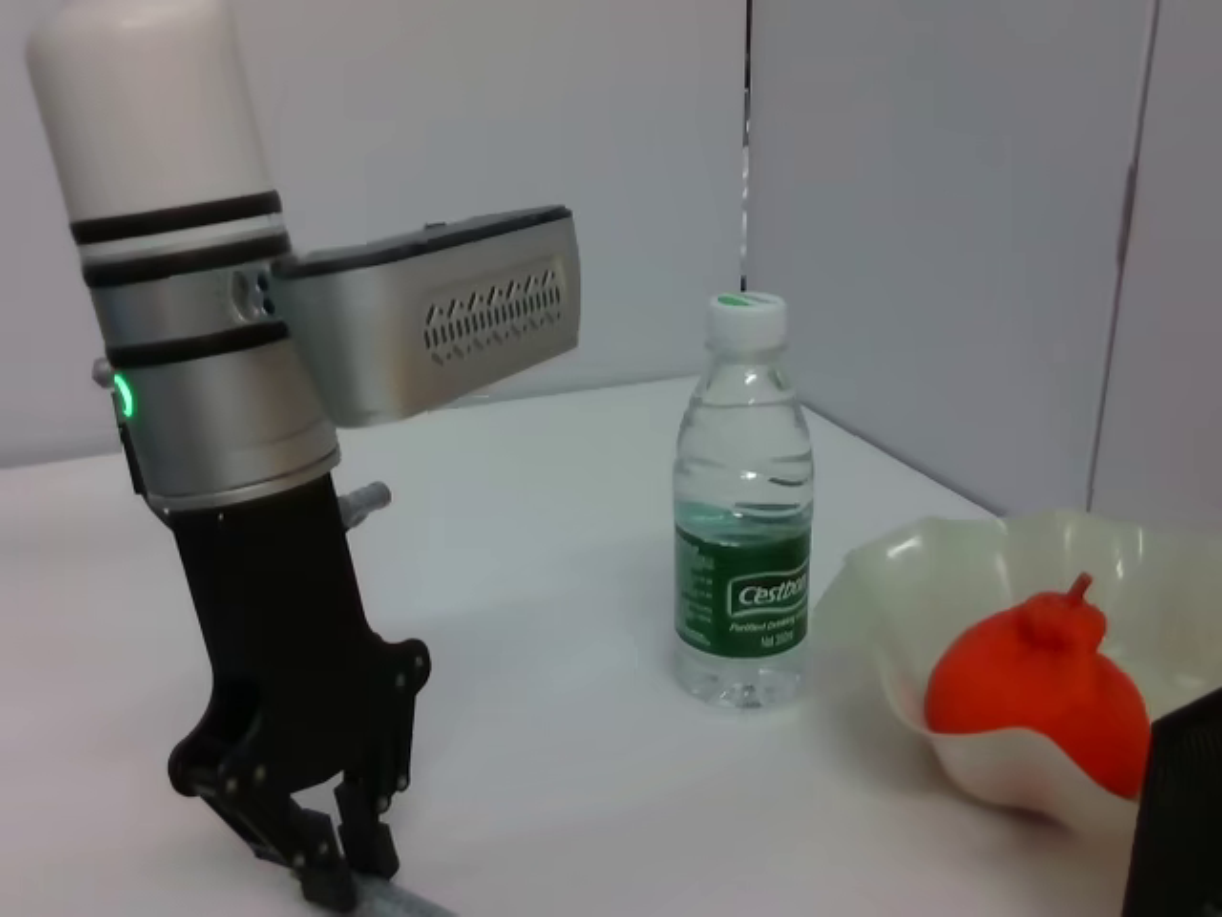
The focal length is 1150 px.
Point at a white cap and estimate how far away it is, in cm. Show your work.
Pixel: (749, 323)
Opposite edges: (709, 321), (785, 321)
Span in the image = 785 − 709 = 76 px
Physical span ≈ 3.0 cm
Depth = focal length × physical span / span in the image = 1150 × 3.0 / 76 = 45.4 cm
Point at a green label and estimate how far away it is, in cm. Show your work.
Pixel: (739, 597)
Opposite edges: (676, 594), (808, 594)
Span in the image = 808 − 676 = 132 px
Physical span ≈ 5.6 cm
Depth = focal length × physical span / span in the image = 1150 × 5.6 / 132 = 48.8 cm
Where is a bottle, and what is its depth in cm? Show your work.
Pixel: (745, 467)
Opposite edges: (743, 295), (743, 707)
Span in the image = 707 − 295 = 412 px
Physical span ≈ 17.8 cm
Depth = focal length × physical span / span in the image = 1150 × 17.8 / 412 = 49.7 cm
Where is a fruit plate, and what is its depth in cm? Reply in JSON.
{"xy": [909, 591], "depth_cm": 53.7}
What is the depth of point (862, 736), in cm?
48.6
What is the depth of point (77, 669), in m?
0.55
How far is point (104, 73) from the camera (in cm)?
29.4
